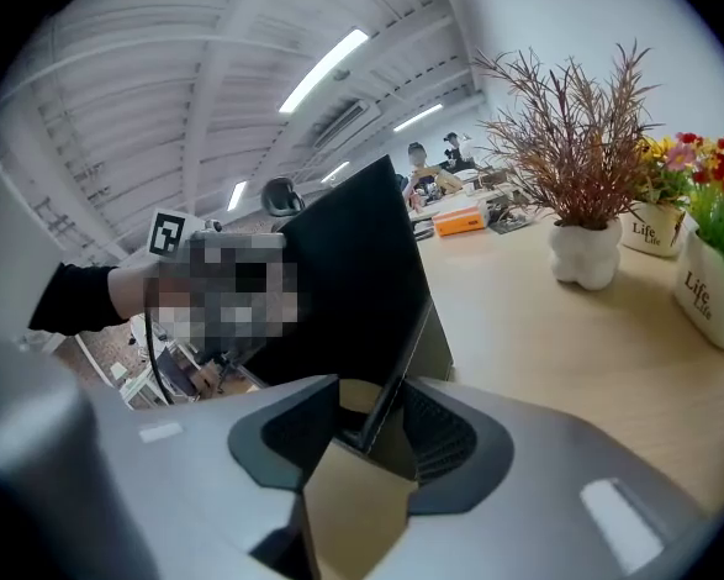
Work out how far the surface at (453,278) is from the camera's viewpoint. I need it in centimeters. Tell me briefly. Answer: The distance between the lens and the surface at (453,278) is 33.4 centimeters.
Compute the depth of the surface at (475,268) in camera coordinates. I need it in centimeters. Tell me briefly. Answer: The surface at (475,268) has a depth from the camera of 32.3 centimeters.
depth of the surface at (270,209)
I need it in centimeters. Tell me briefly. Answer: The surface at (270,209) sits 71.2 centimeters from the camera.
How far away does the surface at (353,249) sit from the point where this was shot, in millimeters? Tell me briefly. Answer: The surface at (353,249) appears at a camera distance of 171 millimeters.
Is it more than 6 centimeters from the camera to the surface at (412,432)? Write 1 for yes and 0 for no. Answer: 1
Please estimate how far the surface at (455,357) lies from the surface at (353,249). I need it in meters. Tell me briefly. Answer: The surface at (353,249) lies at a distance from the surface at (455,357) of about 0.164 meters.
